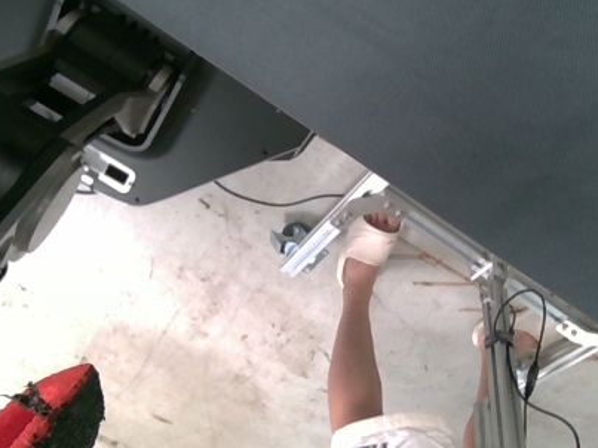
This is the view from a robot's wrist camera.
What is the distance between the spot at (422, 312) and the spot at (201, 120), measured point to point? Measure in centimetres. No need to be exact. 77 centimetres
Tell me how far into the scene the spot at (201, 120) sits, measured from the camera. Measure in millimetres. 914 millimetres
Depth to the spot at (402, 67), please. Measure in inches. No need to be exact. 9 inches
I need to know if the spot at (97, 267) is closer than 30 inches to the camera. no
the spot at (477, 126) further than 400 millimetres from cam no
